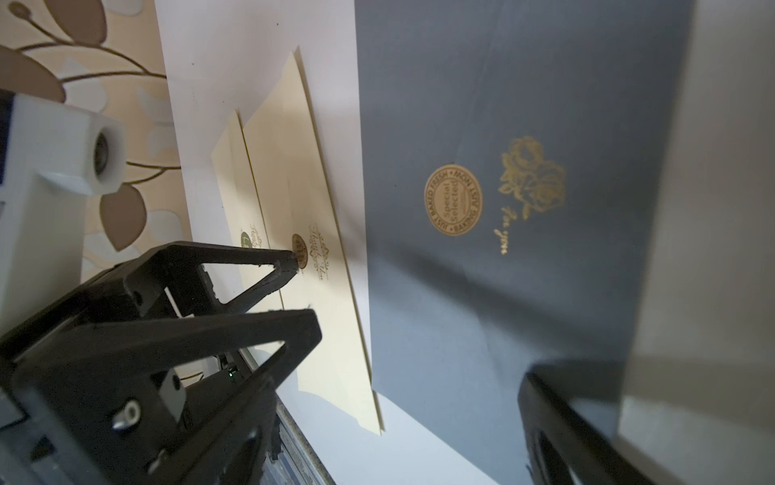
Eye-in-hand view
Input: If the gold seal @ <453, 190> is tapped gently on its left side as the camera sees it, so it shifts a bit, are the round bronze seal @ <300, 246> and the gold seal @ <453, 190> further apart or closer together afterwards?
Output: further apart
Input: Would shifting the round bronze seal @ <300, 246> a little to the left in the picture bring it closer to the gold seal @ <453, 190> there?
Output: no
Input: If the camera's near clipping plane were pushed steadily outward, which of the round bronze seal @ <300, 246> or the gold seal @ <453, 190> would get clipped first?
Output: the gold seal
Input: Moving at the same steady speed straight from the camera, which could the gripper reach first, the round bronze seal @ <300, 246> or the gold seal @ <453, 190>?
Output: the gold seal
